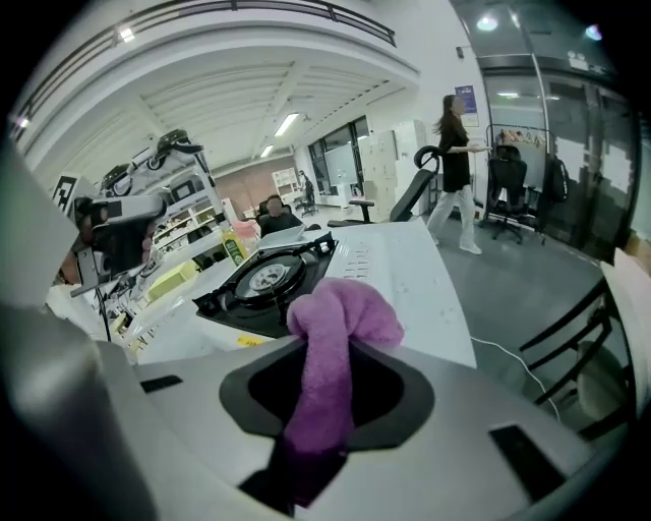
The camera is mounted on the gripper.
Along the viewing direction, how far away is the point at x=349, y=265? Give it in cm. 22.4 centimetres.
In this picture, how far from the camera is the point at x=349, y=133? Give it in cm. 358.1 centimetres.
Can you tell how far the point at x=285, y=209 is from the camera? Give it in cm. 189.0 centimetres.
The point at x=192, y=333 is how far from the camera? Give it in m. 0.277 metres.
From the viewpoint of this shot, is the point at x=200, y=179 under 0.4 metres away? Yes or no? No.
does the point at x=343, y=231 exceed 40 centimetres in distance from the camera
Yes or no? Yes.
